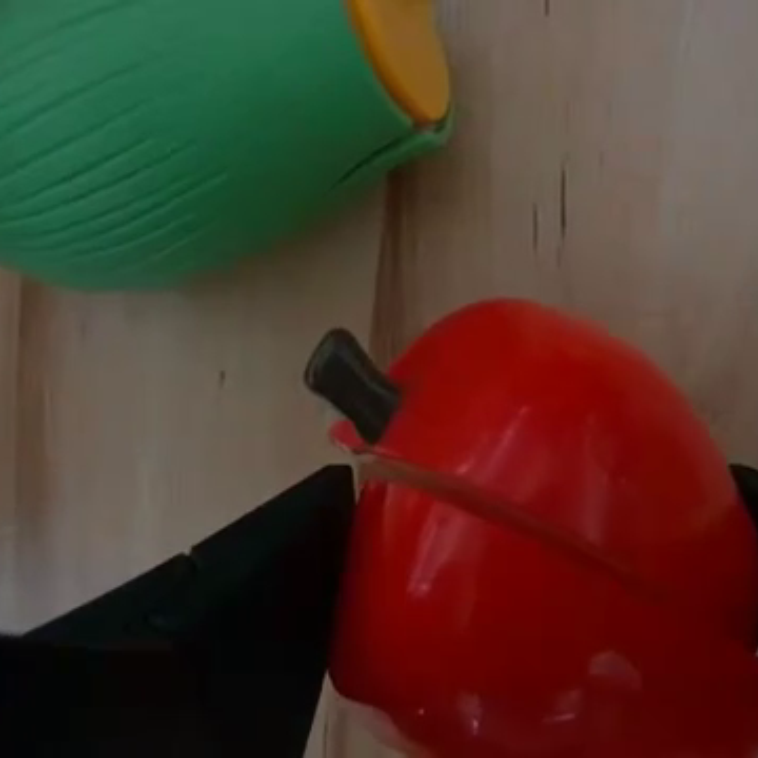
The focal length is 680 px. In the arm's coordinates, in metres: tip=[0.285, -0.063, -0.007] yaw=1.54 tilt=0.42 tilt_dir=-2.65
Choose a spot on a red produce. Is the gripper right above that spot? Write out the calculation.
Red produce: pixel (550, 559)
Where the gripper would land: (541, 504)
Offset right in the image ≈ 0.006 m
Offset up in the image ≈ 0.000 m
Image right, in the arm's axes = (cos(yaw), sin(yaw)) = (cos(1.54), sin(1.54)) = (0.031, 1.000)
Image up, in the arm's axes = (-sin(yaw), cos(yaw)) = (-1.000, 0.031)
Move = offset right · image right + offset up · image up = 0.006 · (0.031, 1.000) + 0.000 · (-1.000, 0.031) = (0.000, 0.006) m
Goal = tip + move = (0.285, -0.063) + (0.000, 0.006) = (0.285, -0.057) m
Length of the move = √(0.000² + 0.006²) = 0.006 m
Lined up (within 0.02 m)? 0.006 < 0.02, so yes
